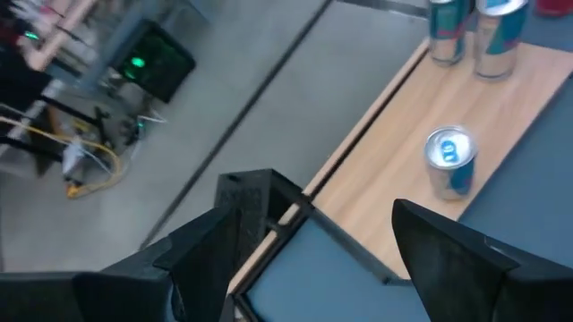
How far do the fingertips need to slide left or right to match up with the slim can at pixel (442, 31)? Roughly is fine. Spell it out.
right: twenty-one centimetres

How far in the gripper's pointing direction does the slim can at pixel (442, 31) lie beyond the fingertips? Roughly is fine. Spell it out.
thirty-seven centimetres

